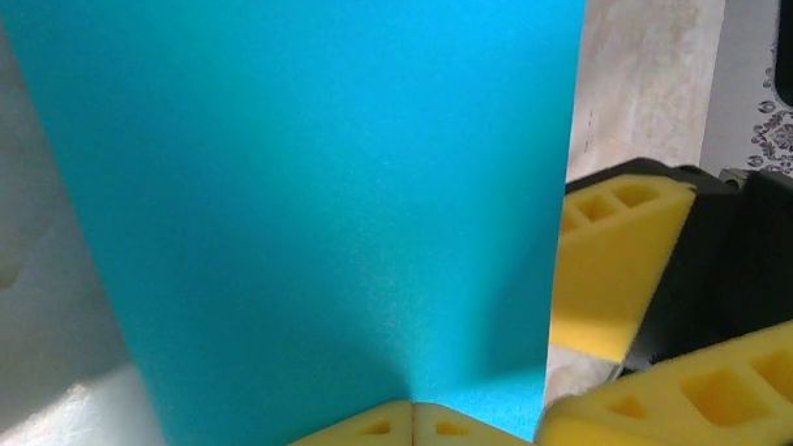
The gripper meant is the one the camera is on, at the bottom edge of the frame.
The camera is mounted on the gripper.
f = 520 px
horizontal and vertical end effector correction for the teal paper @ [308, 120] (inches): 0.6 left; 2.2 up
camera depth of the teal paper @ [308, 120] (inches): 2.8
